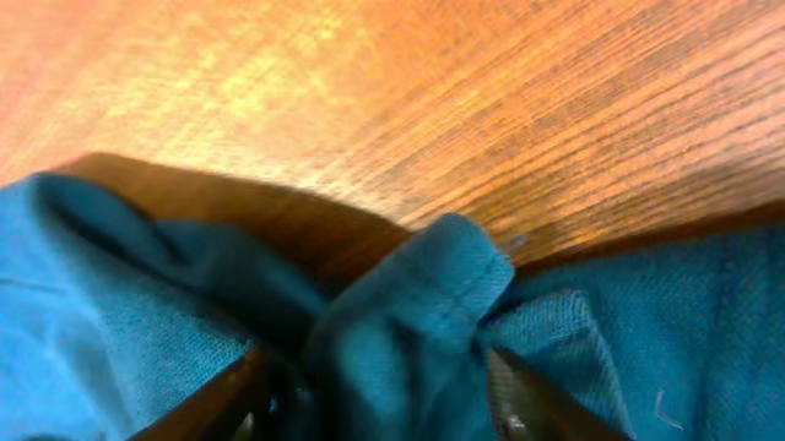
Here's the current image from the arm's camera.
how far do I still have to push forward to be even with the blue cloth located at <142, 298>
(in centimetres) Number only.
Answer:
3.4
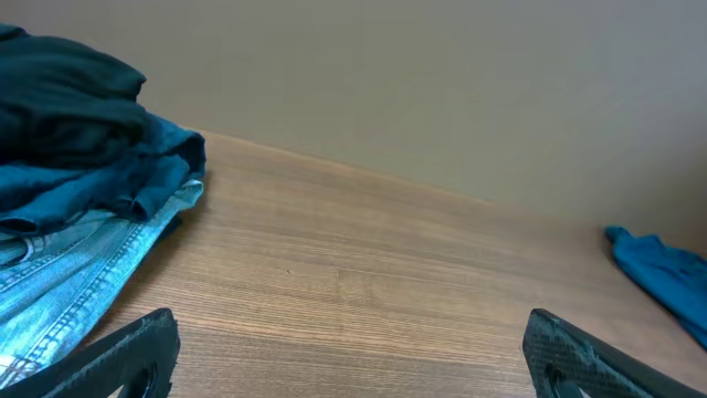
how far do I still have to push forward to be even with the blue garment located at <67, 270>
(in centimetres) Number only.
Answer:
13.3
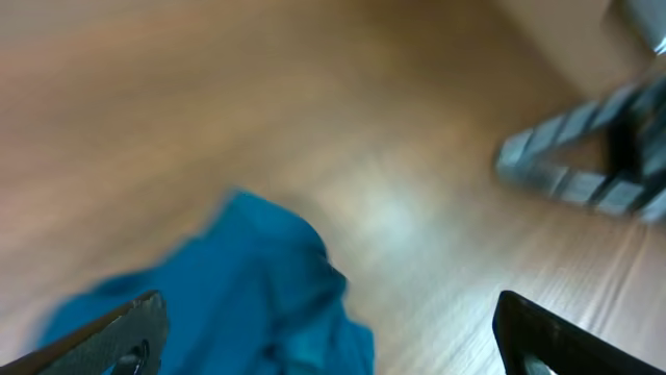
how far do I still have to push forward to be even with the blue cloth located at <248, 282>
(in centimetres) Number only.
Answer:
16.7
